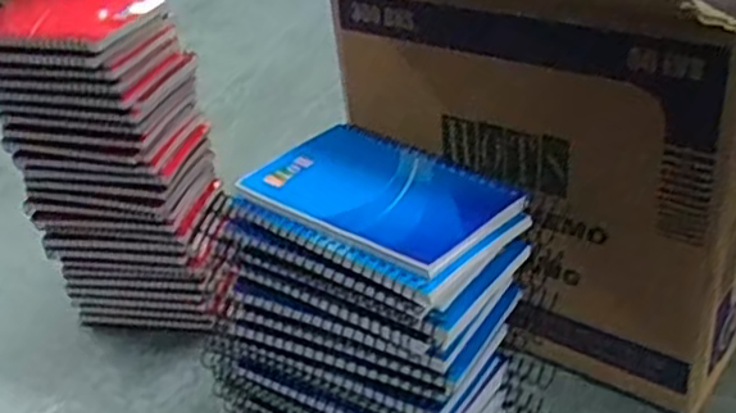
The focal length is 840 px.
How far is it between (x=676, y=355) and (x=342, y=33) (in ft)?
1.096

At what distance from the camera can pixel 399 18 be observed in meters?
0.574

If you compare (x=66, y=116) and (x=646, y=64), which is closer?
(x=646, y=64)

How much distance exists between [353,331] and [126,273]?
14.00 inches

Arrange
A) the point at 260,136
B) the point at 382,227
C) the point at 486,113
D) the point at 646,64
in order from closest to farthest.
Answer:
1. the point at 382,227
2. the point at 646,64
3. the point at 486,113
4. the point at 260,136

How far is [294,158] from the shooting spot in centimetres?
45.7

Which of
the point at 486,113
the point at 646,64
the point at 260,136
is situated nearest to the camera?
the point at 646,64

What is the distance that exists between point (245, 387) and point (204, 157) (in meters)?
0.270

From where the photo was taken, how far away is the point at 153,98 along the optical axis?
2.030 feet

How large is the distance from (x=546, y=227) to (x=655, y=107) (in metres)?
0.122

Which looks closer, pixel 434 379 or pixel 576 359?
pixel 434 379

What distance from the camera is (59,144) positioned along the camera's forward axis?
64.5cm

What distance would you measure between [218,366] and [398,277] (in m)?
0.168

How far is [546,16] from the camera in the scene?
500 mm

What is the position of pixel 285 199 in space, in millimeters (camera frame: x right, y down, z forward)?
(-42, -4, 424)

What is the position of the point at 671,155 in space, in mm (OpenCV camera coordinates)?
(183, -31, 504)

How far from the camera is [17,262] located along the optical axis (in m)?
0.851

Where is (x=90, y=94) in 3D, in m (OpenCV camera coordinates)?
(-0.197, -0.080, 0.594)

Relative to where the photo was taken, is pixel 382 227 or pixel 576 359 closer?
pixel 382 227

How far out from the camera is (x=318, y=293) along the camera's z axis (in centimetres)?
41.8

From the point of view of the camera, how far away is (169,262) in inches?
26.92

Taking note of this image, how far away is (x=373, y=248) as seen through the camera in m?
0.382

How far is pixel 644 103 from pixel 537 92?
70 millimetres
